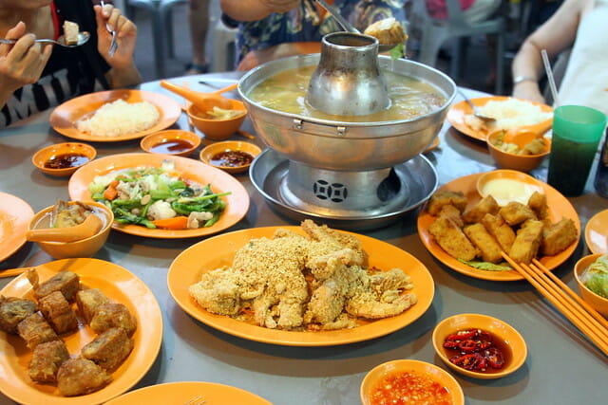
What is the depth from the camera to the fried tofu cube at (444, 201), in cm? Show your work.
Edges: (427, 204), (466, 199)
Actual size across the line of sight: about 5.8 cm
Size in pixels = sqrt((466 - 427)^2 + (204 - 199)^2) = 39 px
Focal length: about 600 px
Distance from the camera = focal length * actual size / size in pixels = 600 * 5.8 / 39 = 89.2 cm
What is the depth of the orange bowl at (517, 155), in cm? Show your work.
Edges: (486, 141), (549, 152)
Actual size across the line of sight: about 10.9 cm
Size in pixels = sqrt((549 - 486)^2 + (152 - 141)^2) = 64 px
Distance from the camera = focal length * actual size / size in pixels = 600 * 10.9 / 64 = 102.2 cm
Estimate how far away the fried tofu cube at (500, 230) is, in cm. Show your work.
Edges: (486, 214), (511, 246)
Actual size across the line of sight: about 5.5 cm
Size in pixels = sqrt((511 - 486)^2 + (246 - 214)^2) = 41 px
Distance from the camera = focal length * actual size / size in pixels = 600 * 5.5 / 41 = 80.5 cm
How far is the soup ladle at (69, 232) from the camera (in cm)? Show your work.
Edges: (28, 239), (101, 220)
Actual size across the line of sight: about 9.4 cm
Size in pixels = sqrt((101 - 28)^2 + (239 - 220)^2) = 75 px
Distance from the camera = focal length * actual size / size in pixels = 600 * 9.4 / 75 = 75.2 cm
